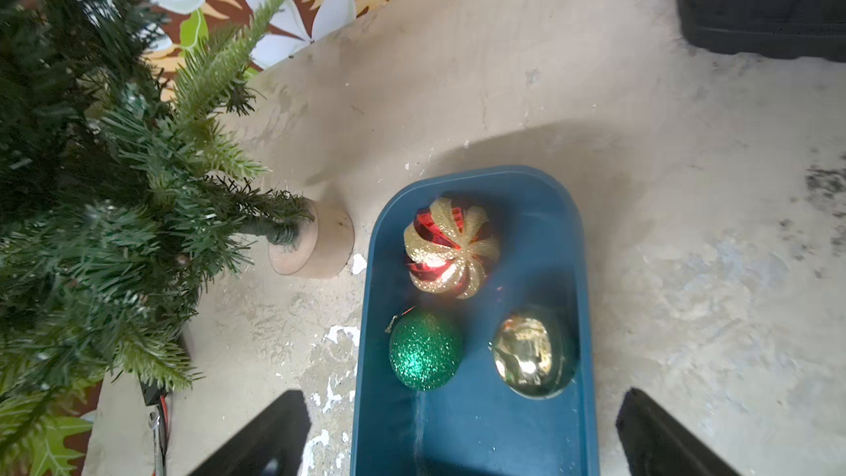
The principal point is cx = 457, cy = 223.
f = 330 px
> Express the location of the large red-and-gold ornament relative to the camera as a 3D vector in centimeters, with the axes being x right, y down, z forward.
[-0.7, 1.4, 22.8]
